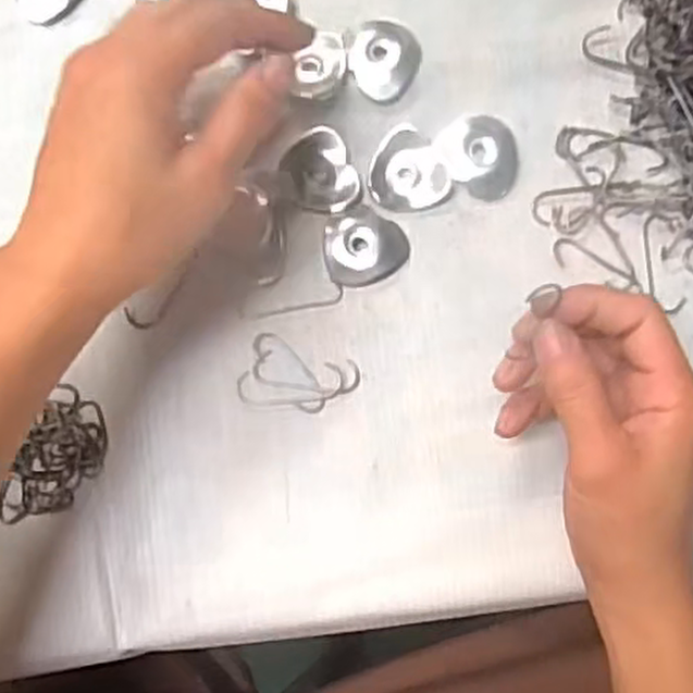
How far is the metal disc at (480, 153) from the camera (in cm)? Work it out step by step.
Opposite edges: (484, 115), (484, 201)
Real size ≈ 3.8 cm
Apparent size = 201 - 115 = 86 px
Focal length ≈ 830 px
Distance = focal length × real size / apparent size = 830 × 3.8 / 86 = 36.7 cm
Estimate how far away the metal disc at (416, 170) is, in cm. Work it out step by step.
Opposite edges: (406, 126), (406, 213)
Real size ≈ 3.8 cm
Apparent size = 213 - 126 = 87 px
Distance = focal length × real size / apparent size = 830 × 3.8 / 87 = 36.3 cm
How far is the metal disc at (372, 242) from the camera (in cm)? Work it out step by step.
Opposite edges: (323, 247), (410, 247)
Real size ≈ 3.8 cm
Apparent size = 410 - 323 = 87 px
Distance = focal length × real size / apparent size = 830 × 3.8 / 87 = 36.3 cm
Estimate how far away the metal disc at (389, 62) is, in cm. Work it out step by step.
Opposite edges: (385, 20), (385, 105)
Real size ≈ 3.8 cm
Apparent size = 105 - 20 = 85 px
Distance = focal length × real size / apparent size = 830 × 3.8 / 85 = 37.1 cm
